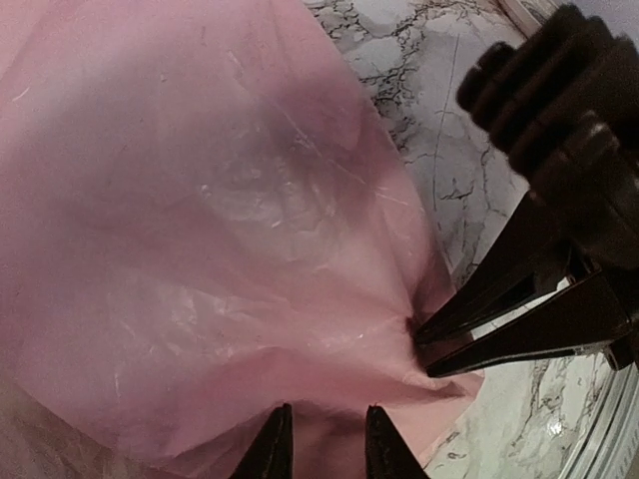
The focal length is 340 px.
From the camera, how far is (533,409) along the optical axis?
0.157 metres

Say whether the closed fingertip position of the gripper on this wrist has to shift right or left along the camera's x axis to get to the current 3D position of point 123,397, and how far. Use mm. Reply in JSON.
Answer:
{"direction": "left", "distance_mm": 69}

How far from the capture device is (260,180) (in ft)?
0.393

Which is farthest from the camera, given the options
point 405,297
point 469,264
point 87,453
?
point 469,264

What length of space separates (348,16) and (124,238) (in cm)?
19.9

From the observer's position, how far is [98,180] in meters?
0.100

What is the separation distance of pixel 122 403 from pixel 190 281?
0.050 metres

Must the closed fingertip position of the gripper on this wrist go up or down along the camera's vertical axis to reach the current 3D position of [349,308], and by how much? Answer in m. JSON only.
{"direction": "up", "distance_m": 0.029}

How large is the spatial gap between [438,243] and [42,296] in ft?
0.565

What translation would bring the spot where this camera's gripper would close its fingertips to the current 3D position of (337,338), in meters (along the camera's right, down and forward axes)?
(0.004, -0.018, 0.034)

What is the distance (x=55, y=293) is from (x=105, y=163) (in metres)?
0.049

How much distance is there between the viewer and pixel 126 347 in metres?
0.097

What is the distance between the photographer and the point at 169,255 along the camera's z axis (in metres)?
0.110

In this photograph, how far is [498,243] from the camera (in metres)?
0.109

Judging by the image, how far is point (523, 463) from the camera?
5.75 inches

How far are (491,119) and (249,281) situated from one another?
0.321ft

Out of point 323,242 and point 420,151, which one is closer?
point 323,242

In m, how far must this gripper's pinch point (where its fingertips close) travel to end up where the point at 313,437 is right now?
0.024

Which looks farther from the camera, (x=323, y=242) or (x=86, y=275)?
(x=323, y=242)

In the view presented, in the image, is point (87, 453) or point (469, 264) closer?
point (87, 453)

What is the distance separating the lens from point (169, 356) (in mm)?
102

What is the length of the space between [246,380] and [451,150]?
0.541ft

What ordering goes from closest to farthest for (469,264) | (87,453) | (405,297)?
(87,453) → (405,297) → (469,264)

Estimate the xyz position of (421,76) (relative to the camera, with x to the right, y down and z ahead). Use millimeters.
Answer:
(63, -112, 198)

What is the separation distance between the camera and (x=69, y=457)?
0.079 meters

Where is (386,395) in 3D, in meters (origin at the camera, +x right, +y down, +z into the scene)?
(0.025, 0.061, 0.126)

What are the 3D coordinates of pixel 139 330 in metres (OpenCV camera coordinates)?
(-0.063, 0.029, 0.100)
